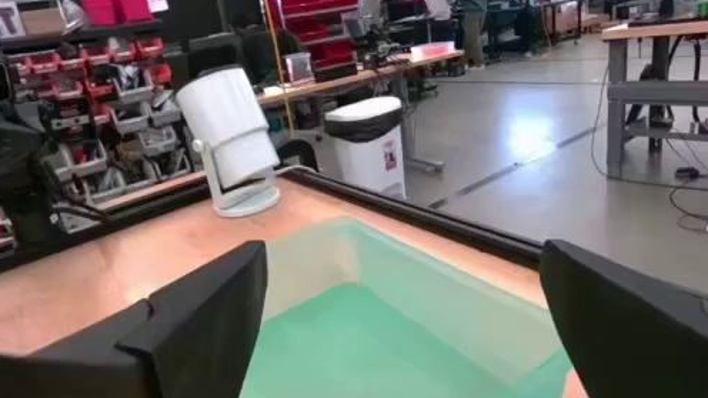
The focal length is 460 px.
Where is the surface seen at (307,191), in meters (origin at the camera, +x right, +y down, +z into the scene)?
(-0.070, -0.011, 0.699)

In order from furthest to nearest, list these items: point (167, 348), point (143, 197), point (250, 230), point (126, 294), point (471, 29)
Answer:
point (471, 29) → point (143, 197) → point (250, 230) → point (126, 294) → point (167, 348)

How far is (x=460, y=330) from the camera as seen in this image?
0.34 m

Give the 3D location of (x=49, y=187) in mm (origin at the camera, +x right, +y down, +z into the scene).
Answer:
(-411, -16, 618)

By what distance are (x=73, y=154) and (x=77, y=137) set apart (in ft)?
0.26

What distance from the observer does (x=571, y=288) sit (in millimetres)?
92

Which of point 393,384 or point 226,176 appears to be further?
point 226,176

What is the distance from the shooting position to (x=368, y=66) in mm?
2649

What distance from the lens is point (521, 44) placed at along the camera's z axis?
482.9 centimetres

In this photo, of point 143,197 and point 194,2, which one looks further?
point 194,2

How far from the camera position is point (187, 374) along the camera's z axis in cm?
6.9

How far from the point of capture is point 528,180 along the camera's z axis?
245.0cm

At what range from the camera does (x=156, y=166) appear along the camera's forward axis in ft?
7.28

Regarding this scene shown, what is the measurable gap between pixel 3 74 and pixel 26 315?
0.26 meters

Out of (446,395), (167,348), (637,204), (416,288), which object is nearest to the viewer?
(167,348)

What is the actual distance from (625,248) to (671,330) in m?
1.95

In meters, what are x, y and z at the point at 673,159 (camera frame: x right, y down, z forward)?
(1.660, -0.208, 2.347)

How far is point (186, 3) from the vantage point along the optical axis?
11.804 ft

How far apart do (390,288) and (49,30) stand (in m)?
2.04

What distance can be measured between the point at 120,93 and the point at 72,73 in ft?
0.65

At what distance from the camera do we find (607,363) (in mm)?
82

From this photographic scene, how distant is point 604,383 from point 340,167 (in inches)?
91.41

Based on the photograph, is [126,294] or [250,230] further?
[250,230]
